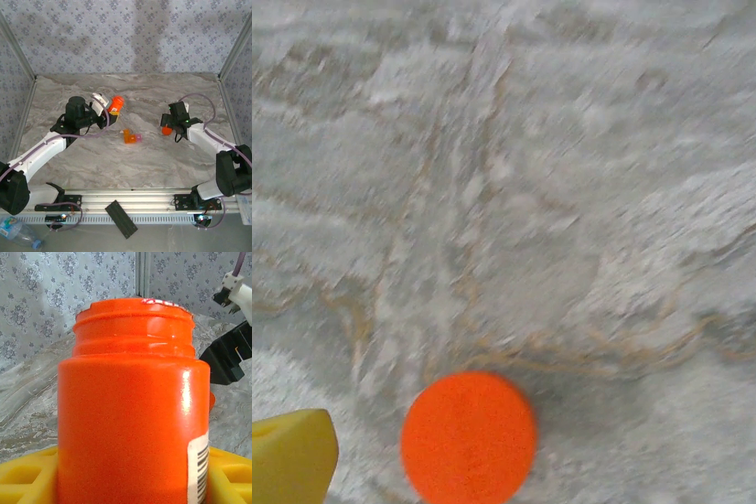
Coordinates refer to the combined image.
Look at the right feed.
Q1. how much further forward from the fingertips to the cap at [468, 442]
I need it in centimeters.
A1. Still 4.5 cm.

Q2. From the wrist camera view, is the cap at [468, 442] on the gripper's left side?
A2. yes

